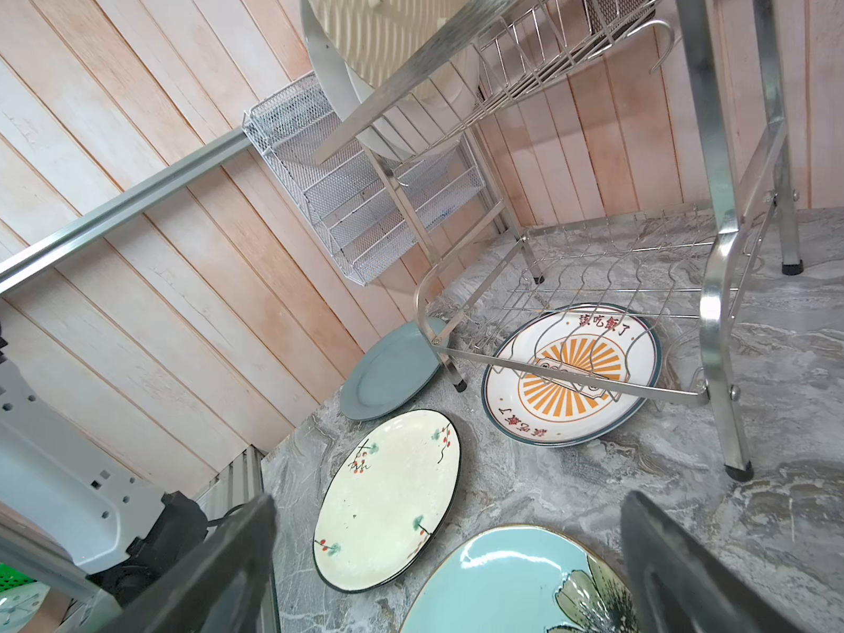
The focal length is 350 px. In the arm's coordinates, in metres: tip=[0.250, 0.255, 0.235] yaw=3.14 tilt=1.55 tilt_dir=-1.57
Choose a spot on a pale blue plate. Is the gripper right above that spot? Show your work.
Pale blue plate: at (521, 581)
Where the gripper would land: below the image
Gap right in the image ≈ -0.057 m
Gap up in the image ≈ 0.095 m
Image right, in the arm's axes = (cos(yaw), sin(yaw)) = (cos(3.14), sin(3.14)) = (-1.000, 0.002)
Image up, in the arm's axes = (-sin(yaw), cos(yaw)) = (-0.002, -1.000)
Move = gap right × image right + gap up × image up = -0.057 × (-1.000, 0.002) + 0.095 × (-0.002, -1.000) = (0.057, -0.095) m
Target = tip + move = (0.250, 0.255) + (0.057, -0.095) = (0.307, 0.160) m
Distance to move = √(0.057² + (-0.095)²) = 0.111 m
Lined up (within 0.02 m)? 0.111 ≥ 0.02, so no
